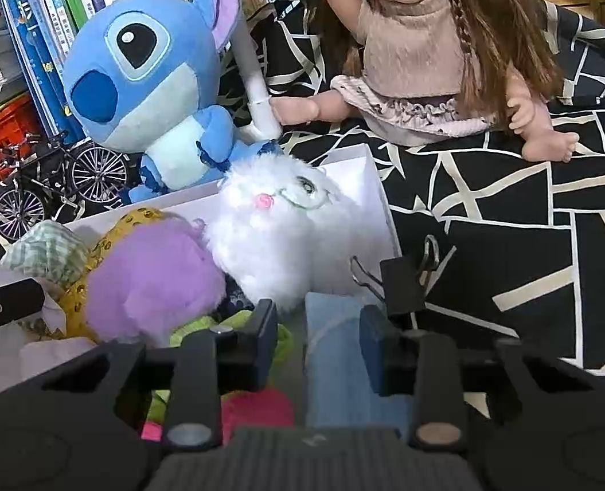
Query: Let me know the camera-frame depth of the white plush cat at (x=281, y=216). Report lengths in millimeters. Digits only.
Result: 192
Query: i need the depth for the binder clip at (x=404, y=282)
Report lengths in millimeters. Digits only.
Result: 176
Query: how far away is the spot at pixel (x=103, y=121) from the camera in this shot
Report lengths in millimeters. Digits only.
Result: 292
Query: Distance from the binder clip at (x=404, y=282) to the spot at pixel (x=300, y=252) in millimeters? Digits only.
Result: 48
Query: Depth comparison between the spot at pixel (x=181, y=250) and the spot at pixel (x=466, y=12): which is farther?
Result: spot at pixel (x=466, y=12)
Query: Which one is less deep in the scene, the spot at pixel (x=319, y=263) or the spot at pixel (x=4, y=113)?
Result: spot at pixel (x=319, y=263)
